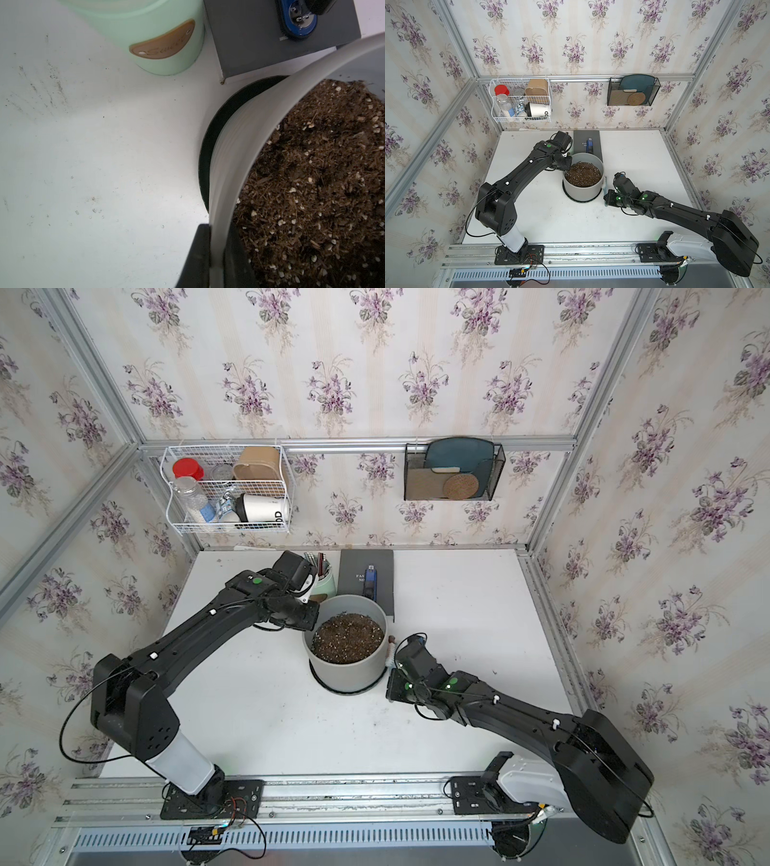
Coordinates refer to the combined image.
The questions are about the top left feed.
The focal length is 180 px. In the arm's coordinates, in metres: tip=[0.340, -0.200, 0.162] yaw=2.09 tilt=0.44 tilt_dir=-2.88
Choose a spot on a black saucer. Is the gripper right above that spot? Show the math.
Black saucer: at (208, 144)
Going straight down, the gripper lands at: (218, 232)
Gap right in the image ≈ 0.005 m, after correcting for the viewing angle (in raw pixels, the point is left of the landing spot)
Gap up in the image ≈ 0.026 m
Image right, in the arm's axes = (cos(yaw), sin(yaw)) = (cos(2.09), sin(2.09)) = (-0.496, 0.868)
Image up, in the arm's axes = (-sin(yaw), cos(yaw)) = (-0.868, -0.496)
Move = gap right × image right + gap up × image up = 0.005 × (-0.496, 0.868) + 0.026 × (-0.868, -0.496) = (-0.025, -0.009) m
Target = tip + move = (0.340, -0.200) + (-0.025, -0.009) = (0.315, -0.209) m
Distance to move = √((-0.025)² + (-0.009)²) = 0.027 m
Lined up (within 0.02 m)? 0.027 ≥ 0.02, so no
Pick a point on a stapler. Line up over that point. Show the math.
Stapler: at (298, 15)
Going straight down, the gripper lands at: (218, 232)
Gap right in the image ≈ 0.098 m
Gap up in the image ≈ 0.162 m
Image right, in the arm's axes = (cos(yaw), sin(yaw)) = (cos(2.09), sin(2.09)) = (-0.496, 0.868)
Image up, in the arm's axes = (-sin(yaw), cos(yaw)) = (-0.868, -0.496)
Move = gap right × image right + gap up × image up = 0.098 × (-0.496, 0.868) + 0.162 × (-0.868, -0.496) = (-0.189, 0.005) m
Target = tip + move = (0.340, -0.200) + (-0.189, 0.005) = (0.151, -0.195) m
Distance to move = √((-0.189)² + 0.005²) = 0.189 m
Lined up to begin with (within 0.02 m)? 0.189 ≥ 0.02, so no
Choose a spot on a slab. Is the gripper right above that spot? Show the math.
Slab: at (245, 29)
Going straight down, the gripper lands at: (218, 232)
Gap right in the image ≈ 0.044 m
Gap up in the image ≈ 0.151 m
Image right, in the arm's axes = (cos(yaw), sin(yaw)) = (cos(2.09), sin(2.09)) = (-0.496, 0.868)
Image up, in the arm's axes = (-sin(yaw), cos(yaw)) = (-0.868, -0.496)
Move = gap right × image right + gap up × image up = 0.044 × (-0.496, 0.868) + 0.151 × (-0.868, -0.496) = (-0.153, -0.037) m
Target = tip + move = (0.340, -0.200) + (-0.153, -0.037) = (0.187, -0.237) m
Distance to move = √((-0.153)² + (-0.037)²) = 0.157 m
Lined up (within 0.02 m)? 0.157 ≥ 0.02, so no
